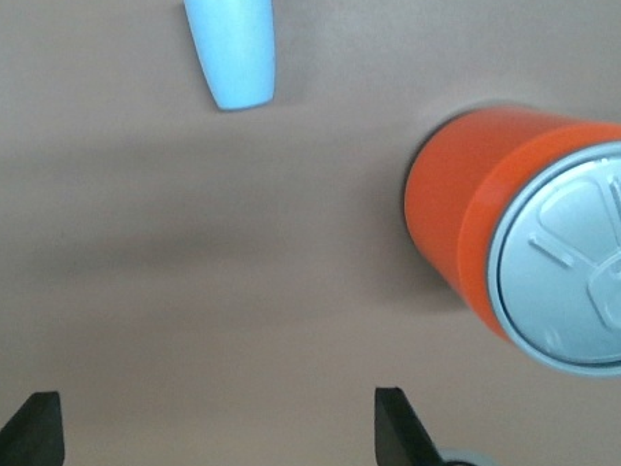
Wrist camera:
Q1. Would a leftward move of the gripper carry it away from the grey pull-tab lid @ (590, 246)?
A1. Yep.

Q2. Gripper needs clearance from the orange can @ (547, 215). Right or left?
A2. Left.

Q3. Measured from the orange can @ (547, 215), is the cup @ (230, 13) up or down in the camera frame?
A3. Up.

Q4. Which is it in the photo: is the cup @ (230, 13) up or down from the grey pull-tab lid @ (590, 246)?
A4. Up.

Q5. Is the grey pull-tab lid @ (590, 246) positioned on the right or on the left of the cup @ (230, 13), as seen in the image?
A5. Right.

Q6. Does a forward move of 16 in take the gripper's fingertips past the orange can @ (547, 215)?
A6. Yep.

